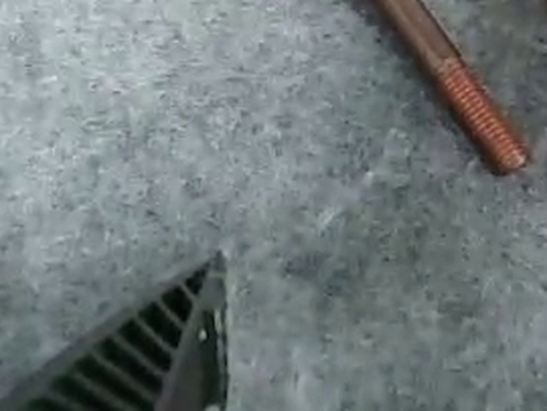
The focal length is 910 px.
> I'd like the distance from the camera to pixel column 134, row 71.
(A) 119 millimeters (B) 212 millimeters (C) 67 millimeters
(B)
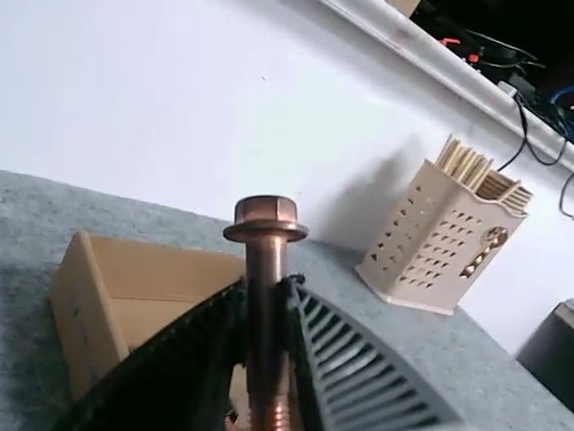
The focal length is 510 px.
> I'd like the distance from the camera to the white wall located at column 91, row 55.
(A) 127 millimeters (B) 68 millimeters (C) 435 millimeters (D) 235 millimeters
(C)
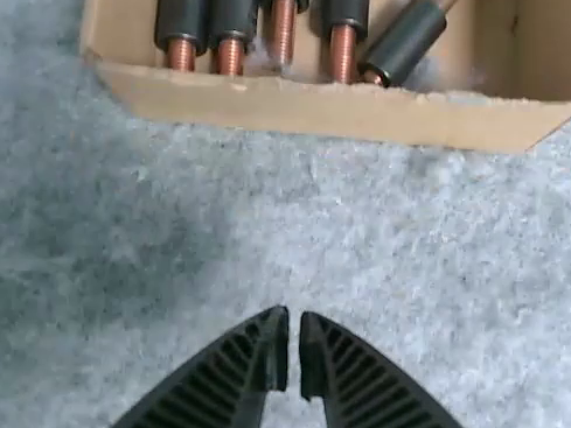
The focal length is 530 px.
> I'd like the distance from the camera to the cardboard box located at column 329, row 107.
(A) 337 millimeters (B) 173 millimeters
(B)
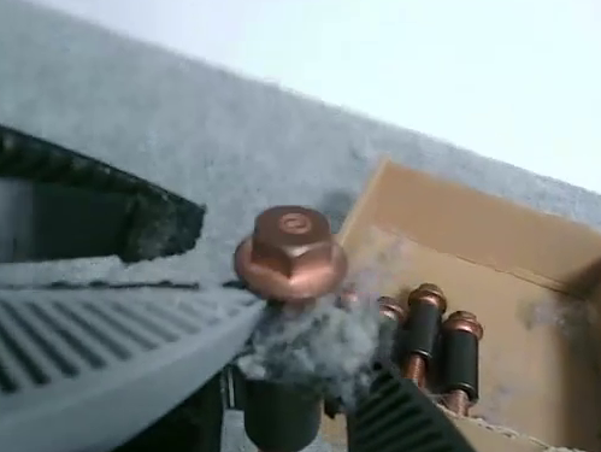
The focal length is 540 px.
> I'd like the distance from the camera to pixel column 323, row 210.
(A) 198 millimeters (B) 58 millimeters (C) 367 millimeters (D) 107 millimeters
(C)
